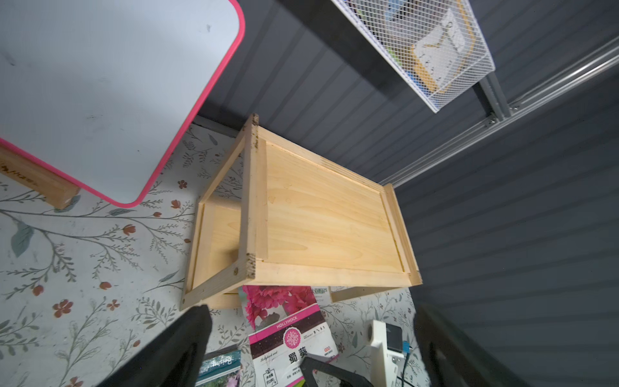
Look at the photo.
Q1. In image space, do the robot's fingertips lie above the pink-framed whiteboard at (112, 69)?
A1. No.

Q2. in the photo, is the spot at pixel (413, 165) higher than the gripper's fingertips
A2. Yes.

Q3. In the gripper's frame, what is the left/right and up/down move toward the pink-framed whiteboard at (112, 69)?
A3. The in-plane displacement from the gripper axis to the pink-framed whiteboard at (112, 69) amounts to 21 centimetres left and 9 centimetres up.

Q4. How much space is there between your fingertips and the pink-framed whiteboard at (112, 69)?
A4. From the end effector fingertips to the pink-framed whiteboard it is 31 centimetres.

